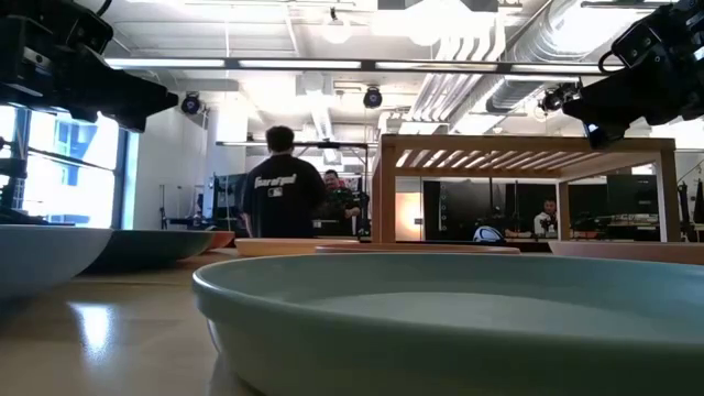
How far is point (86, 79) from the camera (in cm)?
33.9
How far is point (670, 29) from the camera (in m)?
0.363
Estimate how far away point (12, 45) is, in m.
0.278
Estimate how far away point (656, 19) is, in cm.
37.2
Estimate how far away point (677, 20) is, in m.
0.355
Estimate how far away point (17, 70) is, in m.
0.279
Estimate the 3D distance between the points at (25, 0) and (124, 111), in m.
0.143
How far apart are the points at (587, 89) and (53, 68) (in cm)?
50.2
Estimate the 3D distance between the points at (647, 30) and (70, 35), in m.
0.590
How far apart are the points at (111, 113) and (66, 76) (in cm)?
7.6
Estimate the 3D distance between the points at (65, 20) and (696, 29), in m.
0.590
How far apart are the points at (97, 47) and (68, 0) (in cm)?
5.1
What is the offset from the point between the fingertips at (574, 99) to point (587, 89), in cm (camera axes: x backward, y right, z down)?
1.4, 0.4, -0.6
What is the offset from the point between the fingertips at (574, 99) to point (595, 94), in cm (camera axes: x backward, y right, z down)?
1.7, 1.0, -0.1
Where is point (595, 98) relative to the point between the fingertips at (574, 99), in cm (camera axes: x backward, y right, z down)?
1.7, 1.0, 0.4
